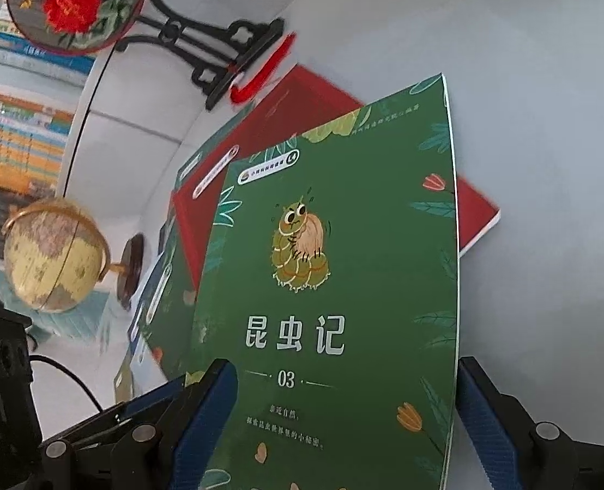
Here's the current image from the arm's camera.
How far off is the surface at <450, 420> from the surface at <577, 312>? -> roughly 56 mm
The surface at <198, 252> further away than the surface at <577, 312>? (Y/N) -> Y
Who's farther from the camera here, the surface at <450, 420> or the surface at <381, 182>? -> the surface at <381, 182>
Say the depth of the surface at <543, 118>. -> roughly 103 mm
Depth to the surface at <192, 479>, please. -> roughly 68 mm
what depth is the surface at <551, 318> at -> roughly 87 mm
